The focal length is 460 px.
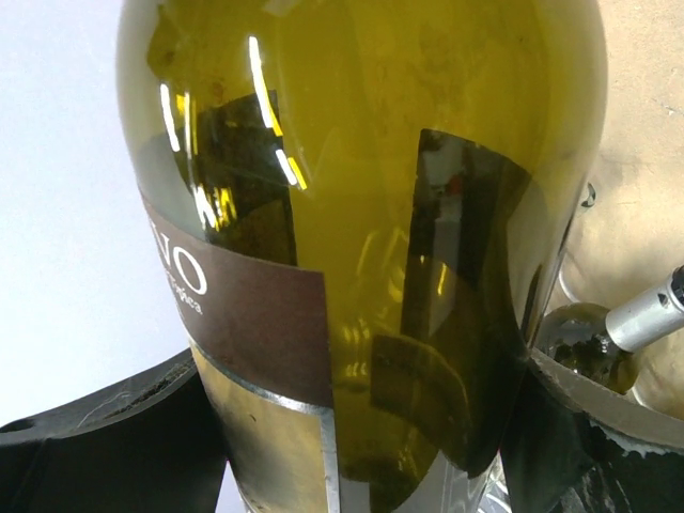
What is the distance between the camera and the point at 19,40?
0.51 m

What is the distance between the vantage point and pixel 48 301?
1.832 ft

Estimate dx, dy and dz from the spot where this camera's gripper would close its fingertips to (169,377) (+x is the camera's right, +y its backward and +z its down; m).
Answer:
(-0.046, 0.044, 0.000)

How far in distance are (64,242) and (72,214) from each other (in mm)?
33

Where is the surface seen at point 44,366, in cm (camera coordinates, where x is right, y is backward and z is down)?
(-34.4, -56.9, 12.8)

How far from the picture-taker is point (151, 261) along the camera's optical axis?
585 millimetres

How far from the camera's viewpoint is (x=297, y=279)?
0.194 ft

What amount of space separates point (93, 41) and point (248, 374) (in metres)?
0.58

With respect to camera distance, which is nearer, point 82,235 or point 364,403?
point 364,403

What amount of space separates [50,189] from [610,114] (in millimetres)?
559

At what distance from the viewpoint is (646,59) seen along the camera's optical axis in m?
0.25

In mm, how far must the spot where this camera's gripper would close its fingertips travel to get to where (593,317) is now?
214

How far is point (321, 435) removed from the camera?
0.07 metres

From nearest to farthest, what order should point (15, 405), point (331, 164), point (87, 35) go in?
point (331, 164) < point (87, 35) < point (15, 405)

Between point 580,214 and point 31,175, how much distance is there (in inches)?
21.93

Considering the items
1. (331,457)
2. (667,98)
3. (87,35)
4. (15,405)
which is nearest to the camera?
(331,457)

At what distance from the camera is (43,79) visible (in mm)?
522

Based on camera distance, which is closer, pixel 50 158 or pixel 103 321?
pixel 50 158

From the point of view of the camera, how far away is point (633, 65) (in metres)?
0.26

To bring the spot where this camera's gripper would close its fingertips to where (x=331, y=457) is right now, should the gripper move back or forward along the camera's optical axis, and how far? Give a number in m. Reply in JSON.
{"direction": "back", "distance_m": 0.070}

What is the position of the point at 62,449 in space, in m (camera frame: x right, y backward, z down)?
(-0.039, -0.068, 0.027)

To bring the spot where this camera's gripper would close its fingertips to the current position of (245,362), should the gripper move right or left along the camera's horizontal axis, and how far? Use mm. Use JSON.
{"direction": "left", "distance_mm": 23}

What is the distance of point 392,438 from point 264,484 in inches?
1.29

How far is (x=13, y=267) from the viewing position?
1.783 ft

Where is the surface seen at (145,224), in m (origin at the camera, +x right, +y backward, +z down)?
(-0.232, -0.576, -0.037)

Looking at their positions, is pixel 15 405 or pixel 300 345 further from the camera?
pixel 15 405

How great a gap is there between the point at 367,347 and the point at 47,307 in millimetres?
601
